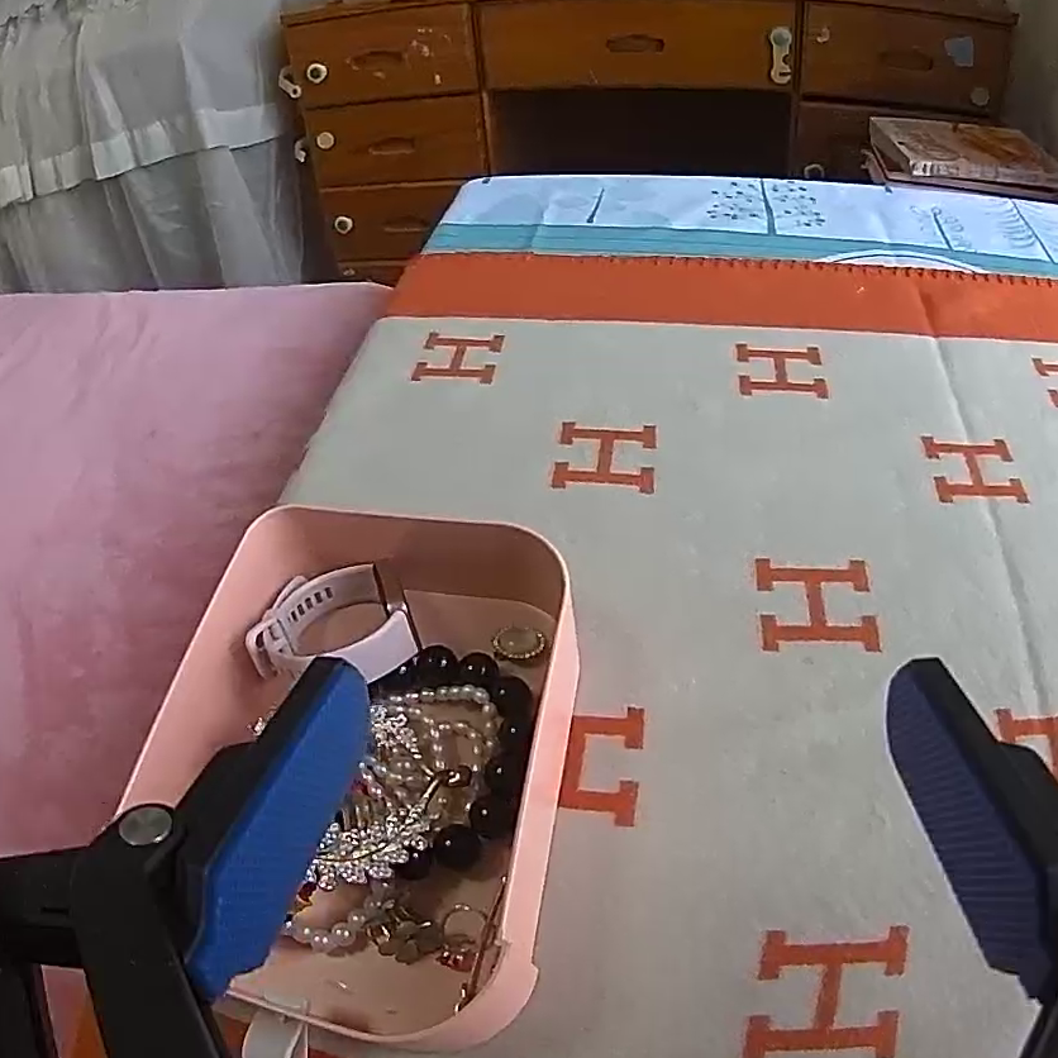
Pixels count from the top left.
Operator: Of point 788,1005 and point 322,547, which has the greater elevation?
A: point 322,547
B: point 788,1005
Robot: A
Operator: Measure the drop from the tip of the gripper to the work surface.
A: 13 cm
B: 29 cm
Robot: A
